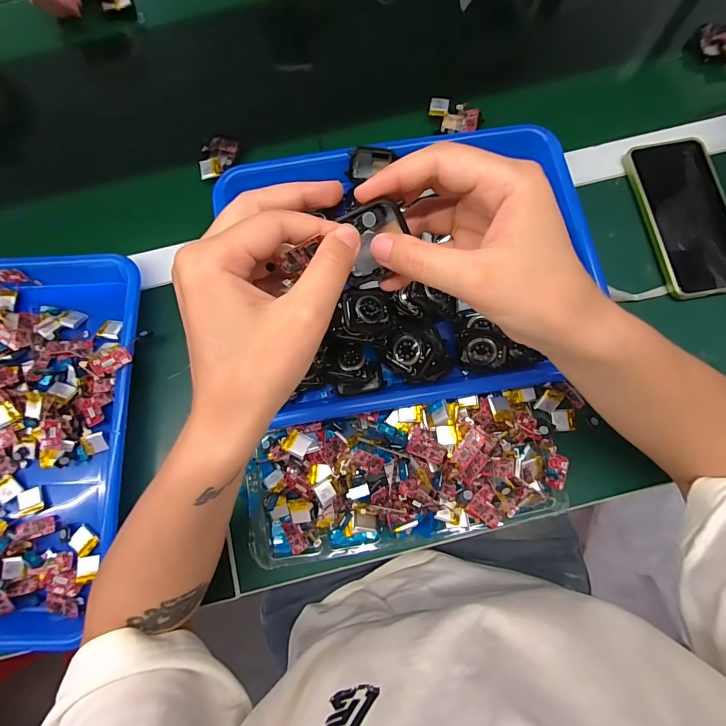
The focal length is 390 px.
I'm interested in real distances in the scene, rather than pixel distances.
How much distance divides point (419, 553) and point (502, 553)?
111 millimetres

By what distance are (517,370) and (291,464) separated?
205mm

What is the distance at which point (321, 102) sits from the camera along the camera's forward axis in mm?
995

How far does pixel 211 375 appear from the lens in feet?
0.56

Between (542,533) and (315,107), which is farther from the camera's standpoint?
(315,107)

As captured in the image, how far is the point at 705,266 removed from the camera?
1.425 feet

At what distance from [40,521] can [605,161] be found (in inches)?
25.11

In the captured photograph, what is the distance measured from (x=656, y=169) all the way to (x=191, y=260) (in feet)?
1.89

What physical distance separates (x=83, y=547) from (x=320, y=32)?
109.4 centimetres

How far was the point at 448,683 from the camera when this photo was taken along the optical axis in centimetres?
22.8

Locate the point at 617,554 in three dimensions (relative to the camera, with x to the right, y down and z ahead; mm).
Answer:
(396, 298, 614)

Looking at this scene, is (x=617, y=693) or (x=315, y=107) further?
(x=315, y=107)

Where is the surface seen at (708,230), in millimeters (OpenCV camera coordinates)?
(389, -149, 443)

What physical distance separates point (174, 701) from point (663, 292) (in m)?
0.48

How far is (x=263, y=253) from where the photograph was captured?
0.17 meters

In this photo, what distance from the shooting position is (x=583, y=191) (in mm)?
420

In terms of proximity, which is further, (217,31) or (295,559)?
(217,31)

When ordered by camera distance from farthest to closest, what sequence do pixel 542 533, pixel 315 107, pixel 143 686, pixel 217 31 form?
1. pixel 315 107
2. pixel 217 31
3. pixel 542 533
4. pixel 143 686

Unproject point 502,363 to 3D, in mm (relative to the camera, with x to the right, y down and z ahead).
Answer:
(117, 0, 329)

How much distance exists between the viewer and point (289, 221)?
0.18 m

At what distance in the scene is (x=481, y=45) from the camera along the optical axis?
1.58 m

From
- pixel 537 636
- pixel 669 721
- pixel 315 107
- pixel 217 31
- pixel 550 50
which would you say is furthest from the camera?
pixel 550 50

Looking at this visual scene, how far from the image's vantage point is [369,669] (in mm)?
247
